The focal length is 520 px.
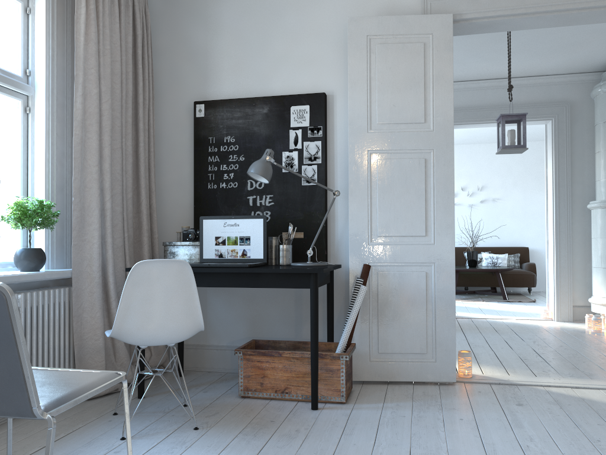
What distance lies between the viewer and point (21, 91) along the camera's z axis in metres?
2.94

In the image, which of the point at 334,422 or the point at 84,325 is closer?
the point at 334,422

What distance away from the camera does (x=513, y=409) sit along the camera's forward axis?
2821 mm

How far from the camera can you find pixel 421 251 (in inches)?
131

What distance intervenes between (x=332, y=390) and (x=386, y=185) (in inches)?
51.5

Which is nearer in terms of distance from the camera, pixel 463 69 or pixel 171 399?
pixel 171 399

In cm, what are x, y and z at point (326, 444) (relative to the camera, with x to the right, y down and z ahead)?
(11, 92, 233)

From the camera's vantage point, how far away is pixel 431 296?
3.32 meters

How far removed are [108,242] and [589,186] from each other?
530cm

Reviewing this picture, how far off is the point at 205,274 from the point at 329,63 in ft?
5.52

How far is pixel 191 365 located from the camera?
374 cm

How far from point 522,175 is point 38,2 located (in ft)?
29.1

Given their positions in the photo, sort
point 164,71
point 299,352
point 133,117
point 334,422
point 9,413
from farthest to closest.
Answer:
point 164,71, point 133,117, point 299,352, point 334,422, point 9,413

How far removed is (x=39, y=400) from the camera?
1496mm

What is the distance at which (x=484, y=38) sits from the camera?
4927 millimetres

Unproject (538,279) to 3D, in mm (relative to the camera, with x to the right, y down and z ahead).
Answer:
(4389, 797, 9790)

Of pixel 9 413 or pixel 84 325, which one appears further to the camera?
pixel 84 325

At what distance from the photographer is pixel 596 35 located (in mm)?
4857

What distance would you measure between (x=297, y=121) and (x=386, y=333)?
152cm

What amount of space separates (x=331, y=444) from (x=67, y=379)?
3.89 ft

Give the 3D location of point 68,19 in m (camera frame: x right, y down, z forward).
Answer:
(-1.43, -1.32, 3.19)

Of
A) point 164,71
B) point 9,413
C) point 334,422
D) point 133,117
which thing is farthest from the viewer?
point 164,71

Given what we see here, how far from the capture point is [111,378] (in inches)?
67.4
